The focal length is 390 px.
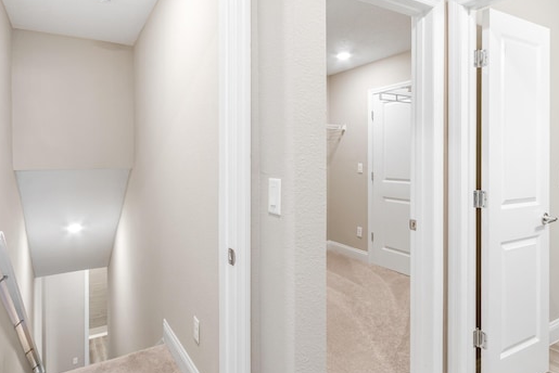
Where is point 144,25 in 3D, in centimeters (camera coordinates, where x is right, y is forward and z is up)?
(-111, 327, 133)

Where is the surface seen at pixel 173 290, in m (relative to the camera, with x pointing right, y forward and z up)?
(-0.70, 2.55, -0.69)

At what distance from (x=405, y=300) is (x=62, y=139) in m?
3.47

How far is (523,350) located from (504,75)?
1.56m

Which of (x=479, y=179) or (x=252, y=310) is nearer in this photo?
(x=252, y=310)

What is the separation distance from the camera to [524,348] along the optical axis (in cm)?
218

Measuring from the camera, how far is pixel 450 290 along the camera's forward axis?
2.00 m

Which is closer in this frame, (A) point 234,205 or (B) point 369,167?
(A) point 234,205

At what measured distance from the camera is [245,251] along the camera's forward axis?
140 centimetres

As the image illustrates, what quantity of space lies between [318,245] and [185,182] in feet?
4.00

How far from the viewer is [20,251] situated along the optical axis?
3736 millimetres

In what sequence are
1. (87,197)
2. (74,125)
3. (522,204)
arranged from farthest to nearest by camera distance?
(87,197), (74,125), (522,204)

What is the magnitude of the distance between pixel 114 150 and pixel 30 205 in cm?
118

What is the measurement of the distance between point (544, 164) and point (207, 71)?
1987 millimetres

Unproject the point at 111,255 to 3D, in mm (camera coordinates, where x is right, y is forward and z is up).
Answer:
(-2473, 5686, -1018)

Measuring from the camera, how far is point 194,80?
209 centimetres

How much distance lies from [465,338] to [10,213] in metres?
3.44

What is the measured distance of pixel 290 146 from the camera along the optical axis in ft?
4.02

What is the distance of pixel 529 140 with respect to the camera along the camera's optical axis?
7.20 ft

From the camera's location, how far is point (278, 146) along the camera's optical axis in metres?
1.29

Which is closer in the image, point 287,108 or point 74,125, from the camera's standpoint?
point 287,108

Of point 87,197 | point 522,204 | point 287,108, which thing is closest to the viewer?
point 287,108

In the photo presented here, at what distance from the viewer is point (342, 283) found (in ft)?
12.7
